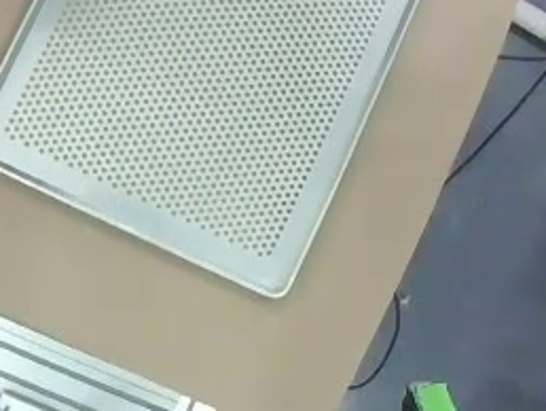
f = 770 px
Question: Is it the case that the surface at x=523, y=193 is closer to the camera than the tray at x=221, y=26?
Answer: no

Question: Given the surface at x=335, y=83 and the surface at x=481, y=278, return the one closer to the camera.
Answer: the surface at x=335, y=83

Question: Compute the norm of the vector from the tray at x=221, y=26 to the surface at x=451, y=70.
Answer: 22.1 centimeters

Question: What's the distance to the surface at x=199, y=348 from the camera position?
Answer: 66.3 centimeters

